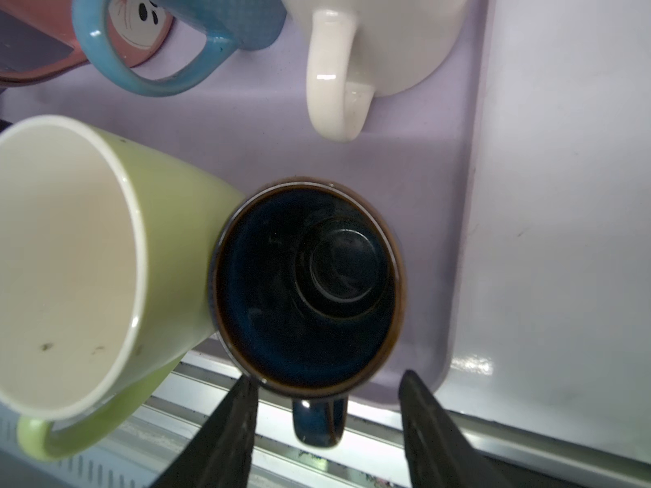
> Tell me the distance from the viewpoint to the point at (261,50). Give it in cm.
16.8
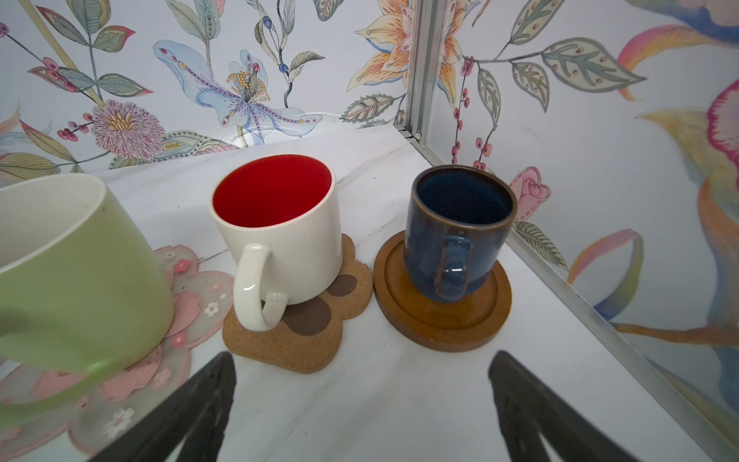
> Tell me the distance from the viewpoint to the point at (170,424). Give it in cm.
6.5
